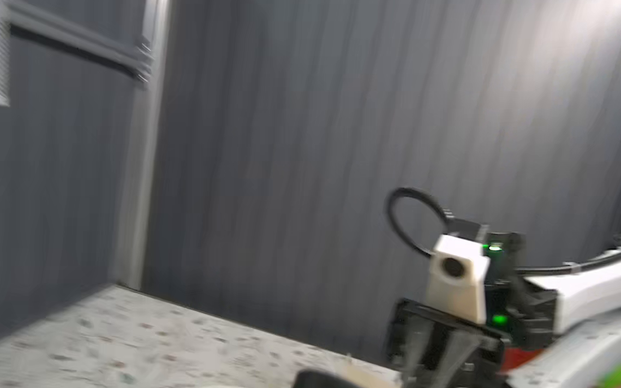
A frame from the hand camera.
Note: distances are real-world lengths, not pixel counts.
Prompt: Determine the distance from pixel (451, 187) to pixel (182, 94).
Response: 600 mm

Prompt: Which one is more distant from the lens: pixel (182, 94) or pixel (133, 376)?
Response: pixel (182, 94)

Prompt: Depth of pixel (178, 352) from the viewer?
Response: 651 mm

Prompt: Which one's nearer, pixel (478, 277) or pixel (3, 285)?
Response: pixel (478, 277)

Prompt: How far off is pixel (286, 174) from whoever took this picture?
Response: 806 mm

